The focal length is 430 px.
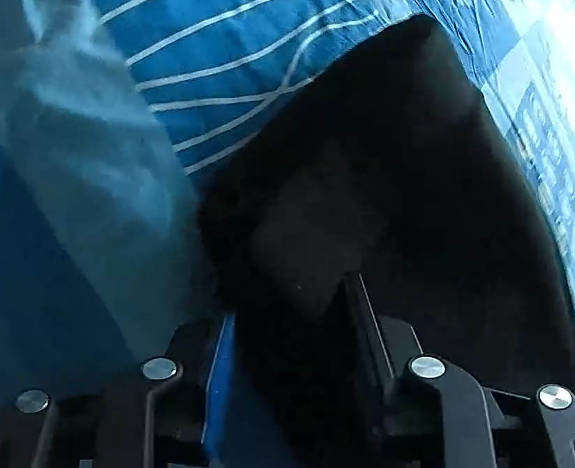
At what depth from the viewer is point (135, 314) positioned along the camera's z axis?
0.360 ft

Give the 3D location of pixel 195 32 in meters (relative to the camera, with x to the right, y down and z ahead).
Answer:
(-0.031, -0.066, 0.128)

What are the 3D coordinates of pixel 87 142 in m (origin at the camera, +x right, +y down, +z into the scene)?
(-0.054, -0.023, 0.105)

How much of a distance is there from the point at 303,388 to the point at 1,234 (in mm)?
97

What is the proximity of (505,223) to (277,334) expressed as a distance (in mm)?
113

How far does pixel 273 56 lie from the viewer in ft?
0.499

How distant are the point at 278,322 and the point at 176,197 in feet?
0.152

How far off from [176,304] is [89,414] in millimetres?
48

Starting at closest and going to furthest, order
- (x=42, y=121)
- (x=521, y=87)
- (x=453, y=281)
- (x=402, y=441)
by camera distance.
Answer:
(x=402, y=441), (x=42, y=121), (x=453, y=281), (x=521, y=87)

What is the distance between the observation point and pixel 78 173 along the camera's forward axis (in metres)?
0.103

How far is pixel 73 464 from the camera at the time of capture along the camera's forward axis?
0.069 m

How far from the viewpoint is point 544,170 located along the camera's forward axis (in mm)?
338

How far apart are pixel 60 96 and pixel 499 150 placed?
0.174m

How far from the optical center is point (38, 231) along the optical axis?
0.097 m

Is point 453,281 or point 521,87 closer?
point 453,281

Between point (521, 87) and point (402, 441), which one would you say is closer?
point (402, 441)

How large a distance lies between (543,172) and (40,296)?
1.262ft

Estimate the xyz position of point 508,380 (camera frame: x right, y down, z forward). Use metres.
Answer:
(0.105, 0.073, 0.179)

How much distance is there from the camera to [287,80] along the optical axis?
15.5 centimetres

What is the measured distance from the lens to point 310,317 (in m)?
0.124

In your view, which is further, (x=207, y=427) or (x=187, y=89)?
(x=187, y=89)

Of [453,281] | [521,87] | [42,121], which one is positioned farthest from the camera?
[521,87]

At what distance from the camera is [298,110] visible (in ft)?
0.457
